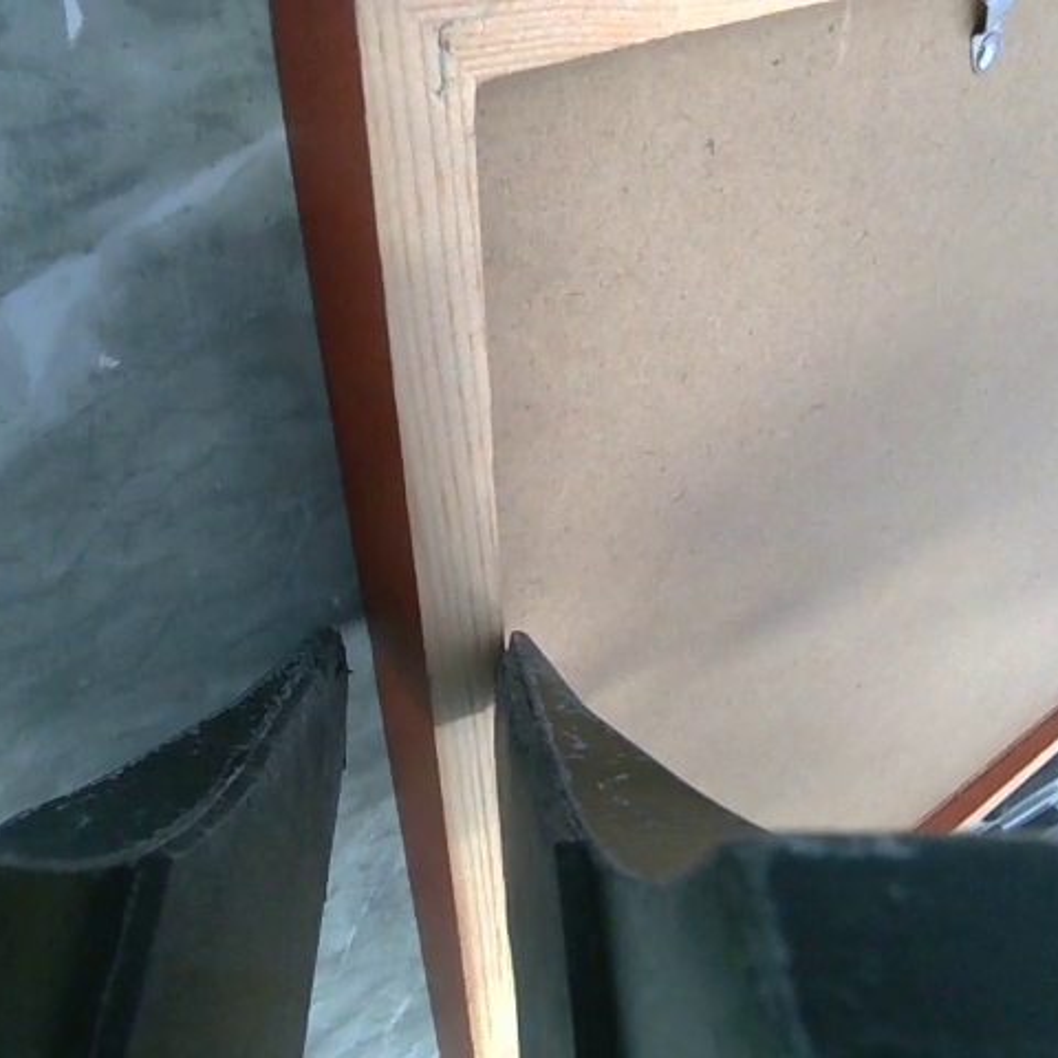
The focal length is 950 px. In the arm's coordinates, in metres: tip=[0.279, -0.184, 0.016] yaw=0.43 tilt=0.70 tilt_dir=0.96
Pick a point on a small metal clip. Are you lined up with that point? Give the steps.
Small metal clip: pixel (981, 65)
Going straight down, the gripper lands at: (417, 646)
Error right in the image: about 0.111 m
Error up in the image: about 0.078 m
Image right, in the arm's axes = (cos(yaw), sin(yaw)) = (cos(0.43), sin(0.43)) = (0.909, 0.417)
Image up, in the arm's axes = (-sin(yaw), cos(yaw)) = (-0.417, 0.909)
Move = error right * image right + error up * image up = 0.111 * (0.909, 0.417) + 0.078 * (-0.417, 0.909) = (0.068, 0.117) m
Goal = tip + move = (0.279, -0.184) + (0.068, 0.117) = (0.347, -0.067) m
Distance to move = sqrt(0.068^2 + 0.117^2) = 0.135 m
Lined up (within 0.02 m)? 0.135 >= 0.02, so no
